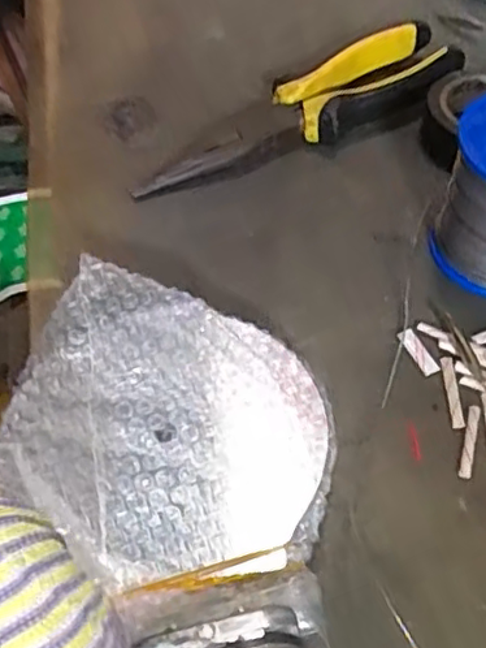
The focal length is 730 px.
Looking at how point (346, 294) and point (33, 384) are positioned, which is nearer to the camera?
point (33, 384)

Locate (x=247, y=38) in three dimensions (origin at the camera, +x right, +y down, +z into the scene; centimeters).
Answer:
(0.4, -16.8, 46.3)

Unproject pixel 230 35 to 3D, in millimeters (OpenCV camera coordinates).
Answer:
(-6, -169, 461)

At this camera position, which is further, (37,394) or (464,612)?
(37,394)

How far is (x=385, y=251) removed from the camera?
13.55 inches

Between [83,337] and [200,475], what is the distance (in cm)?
7.8

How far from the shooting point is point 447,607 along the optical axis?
24.9 cm

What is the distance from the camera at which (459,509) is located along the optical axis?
272 millimetres

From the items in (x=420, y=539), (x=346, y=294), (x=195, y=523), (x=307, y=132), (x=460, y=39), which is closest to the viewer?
(x=195, y=523)

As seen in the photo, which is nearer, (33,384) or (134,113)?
(33,384)

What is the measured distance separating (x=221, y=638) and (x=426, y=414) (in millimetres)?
137

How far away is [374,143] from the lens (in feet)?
1.299

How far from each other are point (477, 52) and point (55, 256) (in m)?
0.286

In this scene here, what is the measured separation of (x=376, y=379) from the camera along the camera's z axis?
30.8 cm

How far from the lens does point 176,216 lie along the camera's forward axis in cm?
35.6

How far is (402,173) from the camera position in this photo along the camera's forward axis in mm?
374

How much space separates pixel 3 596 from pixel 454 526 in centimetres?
17.8

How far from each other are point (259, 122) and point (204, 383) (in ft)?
0.550

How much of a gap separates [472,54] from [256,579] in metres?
0.364

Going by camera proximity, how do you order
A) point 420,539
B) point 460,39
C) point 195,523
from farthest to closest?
point 460,39 > point 420,539 > point 195,523

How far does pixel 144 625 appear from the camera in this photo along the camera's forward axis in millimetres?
211

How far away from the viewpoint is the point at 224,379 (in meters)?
0.276

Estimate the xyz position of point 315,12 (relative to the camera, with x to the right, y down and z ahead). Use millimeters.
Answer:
(46, -191, 481)
